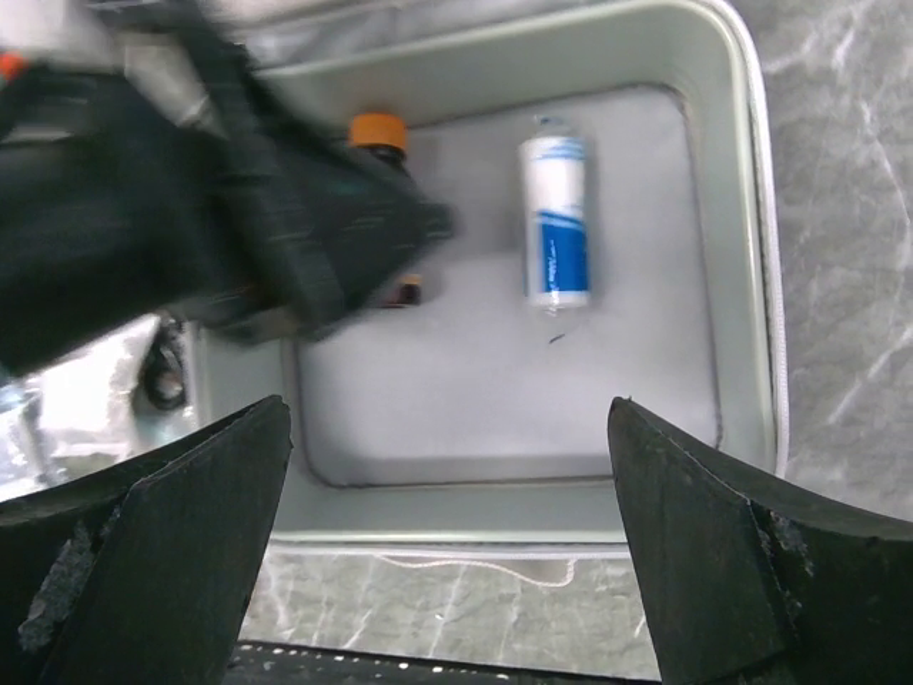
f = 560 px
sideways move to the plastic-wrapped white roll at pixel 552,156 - right by 0.048 metres
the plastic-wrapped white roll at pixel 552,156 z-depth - 0.291 metres
